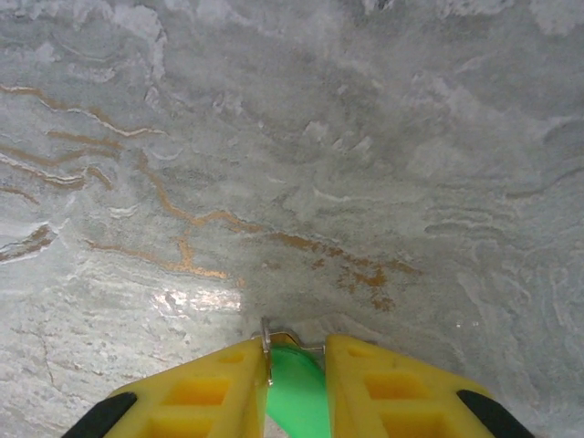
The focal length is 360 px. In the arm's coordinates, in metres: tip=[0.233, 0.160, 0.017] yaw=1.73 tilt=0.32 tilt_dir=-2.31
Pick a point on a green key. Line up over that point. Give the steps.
Green key: at (297, 397)
Going straight down, the gripper lands at: (299, 348)
Error right in the image: about -0.001 m
Error up in the image: about -0.015 m
Image right, in the arm's axes = (cos(yaw), sin(yaw)) = (cos(1.73), sin(1.73)) = (-0.159, 0.987)
Image up, in the arm's axes = (-sin(yaw), cos(yaw)) = (-0.987, -0.159)
Move = error right * image right + error up * image up = -0.001 * (-0.159, 0.987) + (-0.015) * (-0.987, -0.159) = (0.015, 0.001) m
New position = tip + move = (0.233, 0.160) + (0.015, 0.001) = (0.248, 0.161) m
Distance to move = sqrt(0.015^2 + 0.001^2) = 0.015 m
Already lined up (within 0.02 m)? 0.015 < 0.02, so yes
